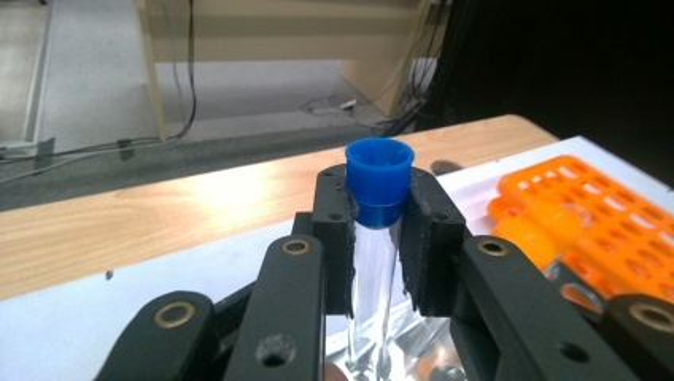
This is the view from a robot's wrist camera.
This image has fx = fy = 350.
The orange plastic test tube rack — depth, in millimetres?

255 millimeters.

